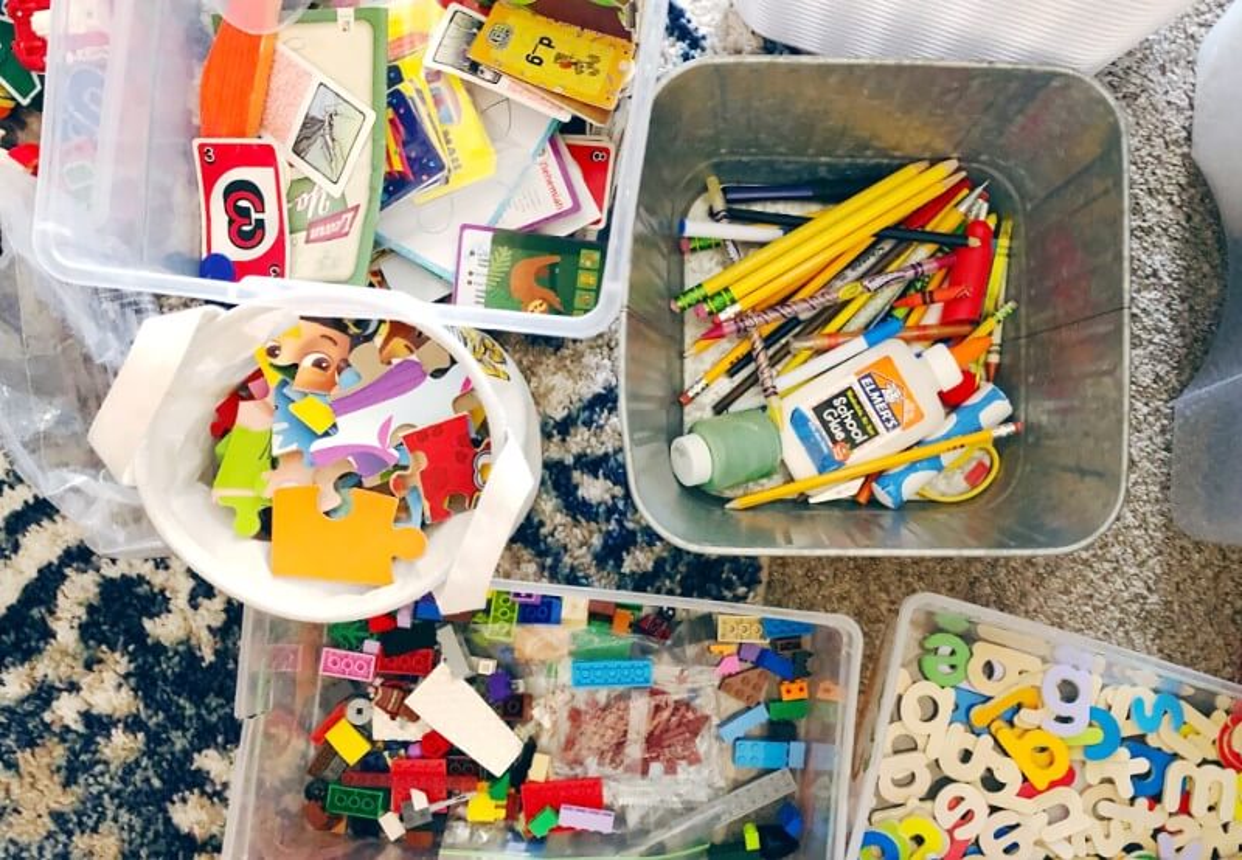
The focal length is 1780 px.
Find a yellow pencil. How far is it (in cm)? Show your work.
Pixel: (871, 466)
Edge pixels: (725, 506), (1020, 426)
Size in the image = √((1020 - 725)² + (506 - 426)²) = 306 px
Physical size ≈ 17.8 cm
Distance = focal length × physical size / size in the image = 1780 × 17.8 / 306 = 103.5 cm
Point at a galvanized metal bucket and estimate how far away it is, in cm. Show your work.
Pixel: (1050, 286)
Edge pixels: (668, 81), (1124, 477)
Size in the image = √((1124 - 668)² + (477 - 81)²) = 604 px
Physical size ≈ 34.6 cm
Distance = focal length × physical size / size in the image = 1780 × 34.6 / 604 = 102.0 cm
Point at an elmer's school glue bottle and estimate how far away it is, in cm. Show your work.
Pixel: (867, 407)
Edge pixels: (783, 450), (957, 360)
Size in the image = √((957 - 783)² + (450 - 360)²) = 196 px
Physical size ≈ 11.5 cm
Distance = focal length × physical size / size in the image = 1780 × 11.5 / 196 = 104.4 cm
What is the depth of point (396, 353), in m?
0.988
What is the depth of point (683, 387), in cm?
107.6
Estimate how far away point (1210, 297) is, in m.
1.118
